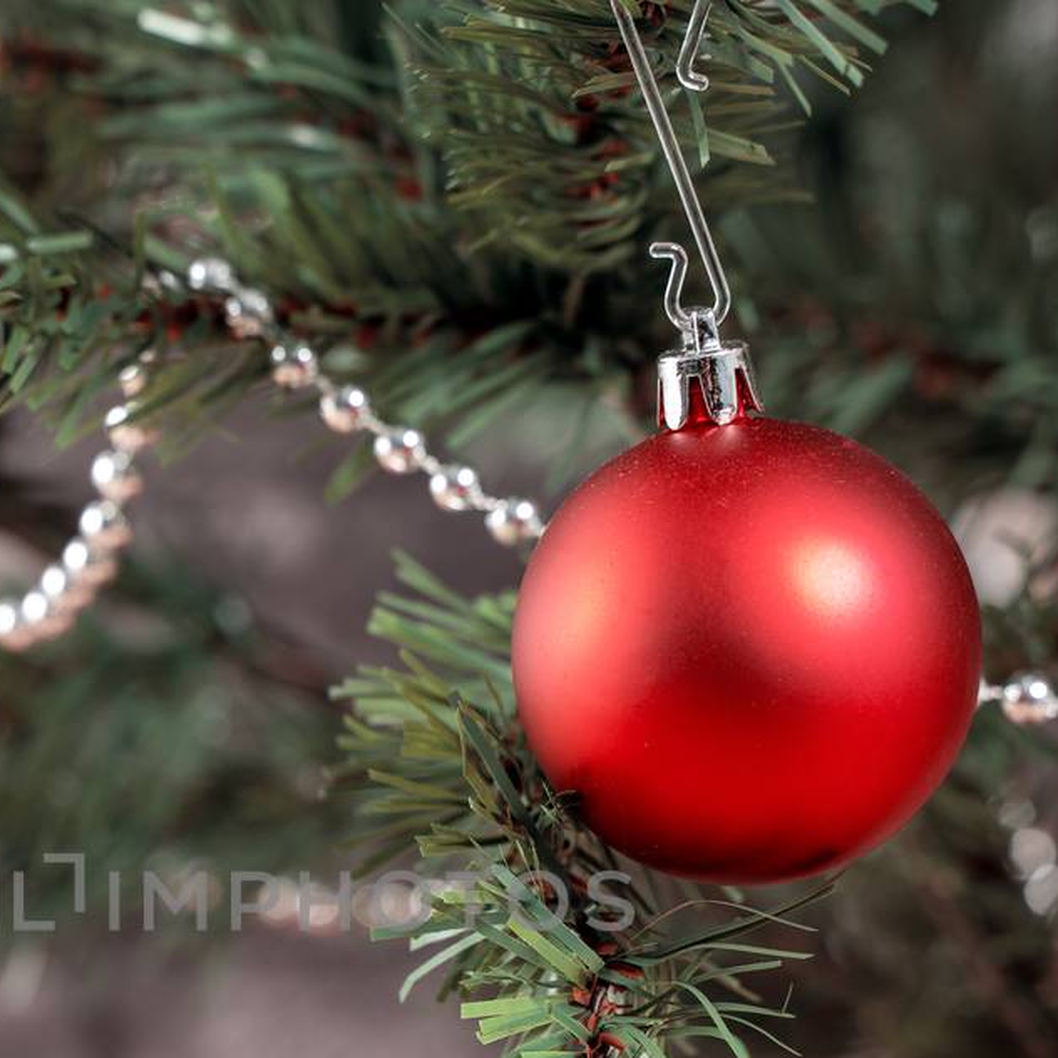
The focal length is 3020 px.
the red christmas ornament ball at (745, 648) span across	0.06 meters.
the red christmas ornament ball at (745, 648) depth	0.36 meters.
